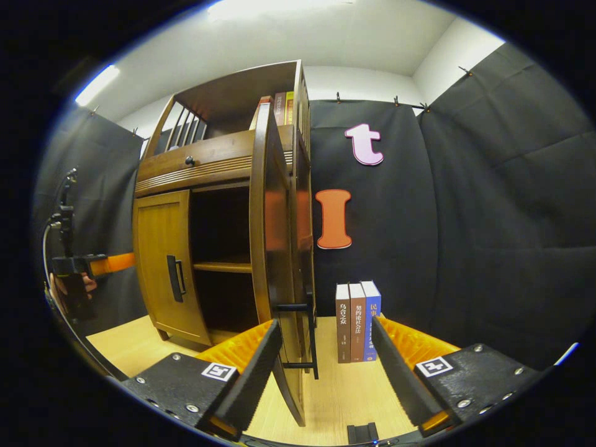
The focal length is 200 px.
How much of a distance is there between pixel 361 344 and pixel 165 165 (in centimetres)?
87.2

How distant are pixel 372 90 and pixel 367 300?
168.2cm

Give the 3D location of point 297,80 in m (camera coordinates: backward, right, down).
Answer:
(-0.487, -0.019, -0.526)

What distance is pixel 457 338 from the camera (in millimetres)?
553

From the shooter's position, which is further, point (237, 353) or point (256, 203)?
point (256, 203)

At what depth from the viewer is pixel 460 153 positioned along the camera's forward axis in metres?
0.660

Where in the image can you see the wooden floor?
(341, 391)

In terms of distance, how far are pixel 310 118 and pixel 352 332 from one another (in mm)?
1168

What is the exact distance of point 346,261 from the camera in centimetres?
91.9

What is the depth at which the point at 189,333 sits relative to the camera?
48.3cm

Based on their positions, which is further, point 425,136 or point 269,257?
point 425,136

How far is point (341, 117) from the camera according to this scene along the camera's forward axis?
3.214 feet

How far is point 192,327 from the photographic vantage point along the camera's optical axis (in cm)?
47.9

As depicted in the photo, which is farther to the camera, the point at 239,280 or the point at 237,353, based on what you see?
the point at 239,280

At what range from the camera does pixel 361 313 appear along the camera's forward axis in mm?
466

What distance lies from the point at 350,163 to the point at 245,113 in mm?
638

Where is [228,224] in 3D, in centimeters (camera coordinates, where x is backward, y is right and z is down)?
(-82.6, -30.4, 0.3)

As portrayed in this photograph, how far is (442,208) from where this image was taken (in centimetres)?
81.4
